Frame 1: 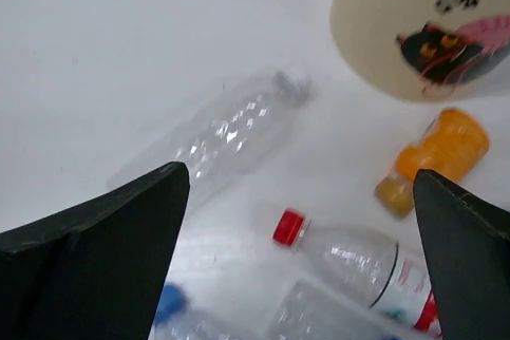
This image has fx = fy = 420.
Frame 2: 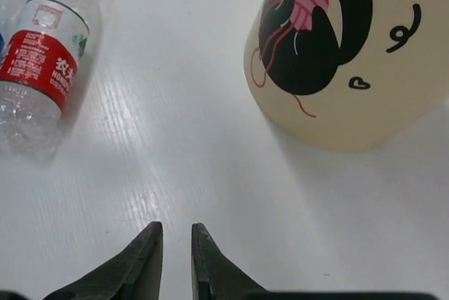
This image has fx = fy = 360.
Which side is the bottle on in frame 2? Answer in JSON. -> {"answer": "left"}
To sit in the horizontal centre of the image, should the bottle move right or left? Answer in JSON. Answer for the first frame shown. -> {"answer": "left"}
